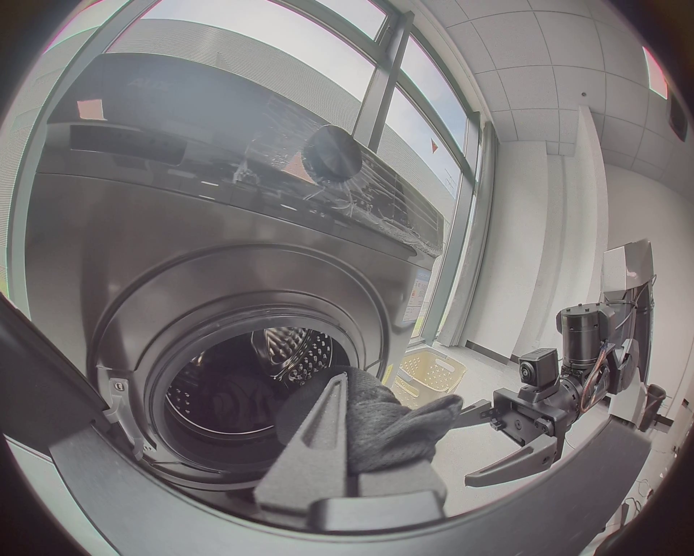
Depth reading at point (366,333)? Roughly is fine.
30 cm
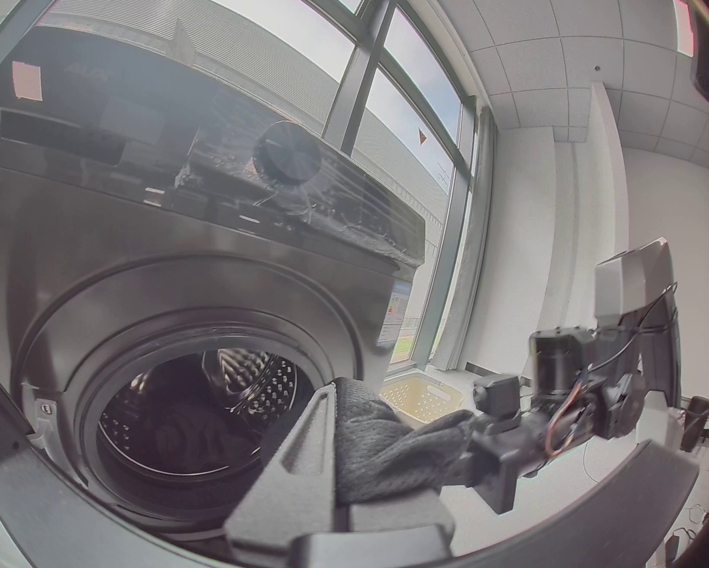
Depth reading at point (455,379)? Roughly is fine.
194 cm
